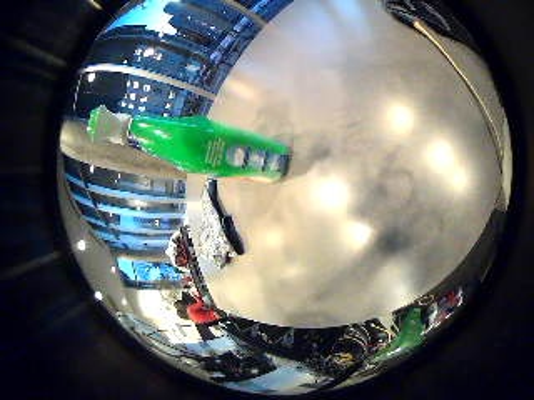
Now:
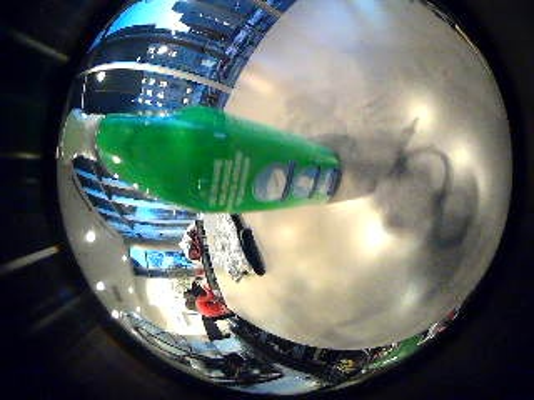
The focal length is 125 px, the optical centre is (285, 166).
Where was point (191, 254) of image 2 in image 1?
[177, 260]
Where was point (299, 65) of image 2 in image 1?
[269, 80]
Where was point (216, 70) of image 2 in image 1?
[199, 75]
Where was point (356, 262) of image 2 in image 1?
[306, 224]
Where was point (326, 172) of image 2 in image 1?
[273, 155]
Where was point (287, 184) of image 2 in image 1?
[246, 158]
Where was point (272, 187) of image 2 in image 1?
[236, 158]
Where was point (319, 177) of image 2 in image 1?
[268, 158]
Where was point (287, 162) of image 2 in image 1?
[245, 146]
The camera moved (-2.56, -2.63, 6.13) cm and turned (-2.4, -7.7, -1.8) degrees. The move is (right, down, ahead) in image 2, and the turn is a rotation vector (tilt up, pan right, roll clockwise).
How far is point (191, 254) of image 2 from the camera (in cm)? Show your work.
Same point in image 1: (177, 260)
Lens distortion: too large to triangulate
Depth by eye ≈ 114.0 cm
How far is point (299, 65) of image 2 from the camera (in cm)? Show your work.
Same point in image 1: (269, 80)
Lens distortion: too large to triangulate
Depth by eye ≈ 21.1 cm
